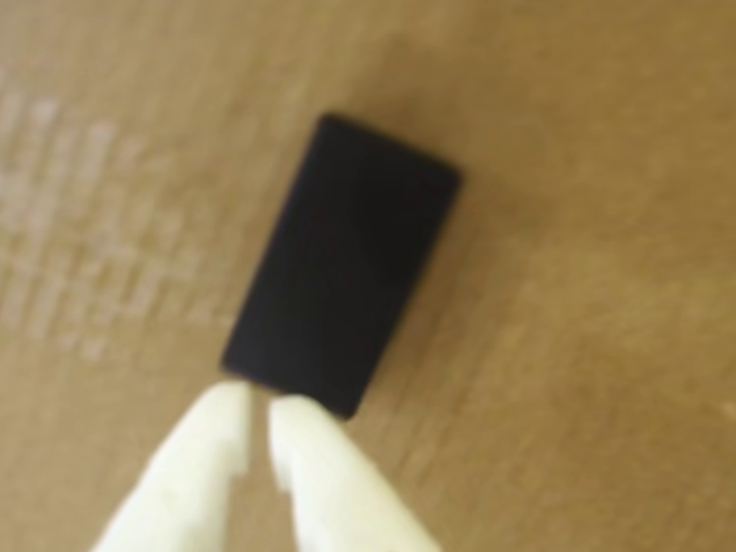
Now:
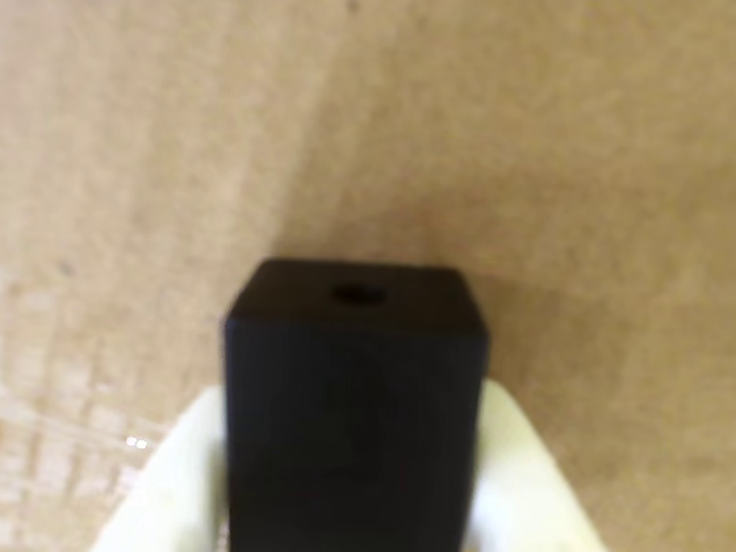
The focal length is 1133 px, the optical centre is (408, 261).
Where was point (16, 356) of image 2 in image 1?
[132, 206]
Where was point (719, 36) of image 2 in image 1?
[598, 12]
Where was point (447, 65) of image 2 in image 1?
[440, 19]
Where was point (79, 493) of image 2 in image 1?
[158, 318]
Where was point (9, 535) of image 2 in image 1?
[99, 352]
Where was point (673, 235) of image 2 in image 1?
[571, 137]
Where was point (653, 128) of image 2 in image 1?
[560, 66]
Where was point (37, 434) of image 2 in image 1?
[136, 268]
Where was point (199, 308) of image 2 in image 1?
[265, 174]
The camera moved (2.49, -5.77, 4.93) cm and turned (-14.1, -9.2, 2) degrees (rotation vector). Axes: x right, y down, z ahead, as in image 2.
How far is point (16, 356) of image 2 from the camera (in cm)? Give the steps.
Same point in image 1: (132, 206)
Lens distortion: small
Without the rotation = (132, 206) rotated by (14.1, 9.2, -2) degrees = (306, -71)
Disparity in y = -71 - 356 = -427 px
Pixels from centre = -71 - 261 = -332 px
Depth = (focal length · move down - pixels from centre · move ahead) / disparity = (1133 · (-5.77) - (-332) · 4.93) / (-427) = (-6537.41 - (-1636.76)) / (-427) = -4900.65 / (-427) = 11.5 cm
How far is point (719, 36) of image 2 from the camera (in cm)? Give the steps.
Same point in image 1: (598, 12)
Lens distortion: small
Without the rotation = (598, 12) rotated by (14.1, 9.2, -2) degrees = (805, -334)
Disparity in y = -334 - 36 = -370 px
Pixels from centre = -334 - 261 = -595 px
Depth = (focal length · move down - pixels from centre · move ahead) / disparity = (1133 · (-5.77) - (-595) · 4.93) / (-370) = (-6537.41 - (-2933.35)) / (-370) = -3604.06 / (-370) = 9.7 cm
